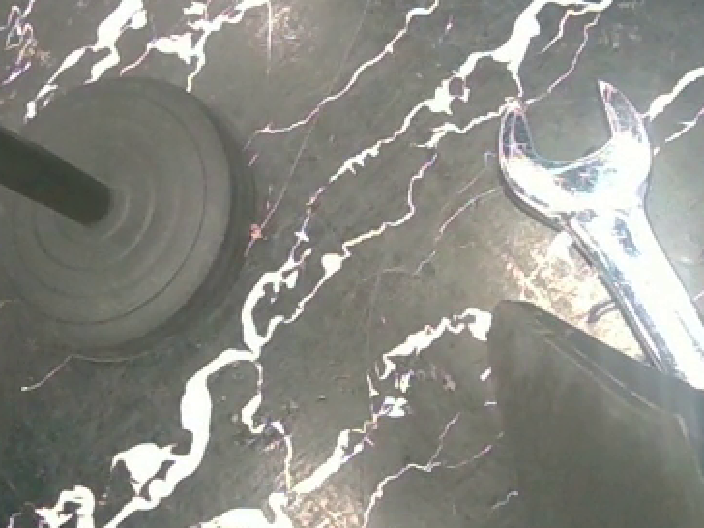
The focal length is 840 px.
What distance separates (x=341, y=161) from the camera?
11.94 inches

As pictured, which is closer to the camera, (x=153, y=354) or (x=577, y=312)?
(x=577, y=312)

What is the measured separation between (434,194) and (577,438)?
187 mm

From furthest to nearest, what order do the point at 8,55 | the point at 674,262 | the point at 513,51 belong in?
the point at 8,55
the point at 513,51
the point at 674,262

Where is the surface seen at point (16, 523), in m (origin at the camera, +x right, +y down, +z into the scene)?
(-0.124, 0.095, 0.303)

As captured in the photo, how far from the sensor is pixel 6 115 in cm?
34.3

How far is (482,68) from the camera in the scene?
298 millimetres

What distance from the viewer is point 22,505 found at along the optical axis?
30.4 cm

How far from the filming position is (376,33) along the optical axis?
0.310m

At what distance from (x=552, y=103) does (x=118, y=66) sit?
17.2cm

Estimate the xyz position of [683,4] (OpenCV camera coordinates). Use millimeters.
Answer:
(110, -87, 287)

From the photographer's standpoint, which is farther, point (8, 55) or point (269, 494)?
point (8, 55)

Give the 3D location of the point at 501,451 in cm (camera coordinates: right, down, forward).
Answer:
(4.6, 5.8, 27.1)

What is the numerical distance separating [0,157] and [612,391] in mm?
196

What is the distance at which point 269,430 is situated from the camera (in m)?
0.289

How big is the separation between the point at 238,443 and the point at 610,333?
0.127 meters

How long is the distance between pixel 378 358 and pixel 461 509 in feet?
0.175

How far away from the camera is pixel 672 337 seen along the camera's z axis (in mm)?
263

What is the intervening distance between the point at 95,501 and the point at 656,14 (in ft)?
0.846

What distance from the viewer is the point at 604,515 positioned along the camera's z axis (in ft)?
0.345

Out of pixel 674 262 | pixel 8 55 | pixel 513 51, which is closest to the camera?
pixel 674 262

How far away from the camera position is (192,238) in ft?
0.950

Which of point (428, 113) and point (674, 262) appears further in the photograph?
point (428, 113)
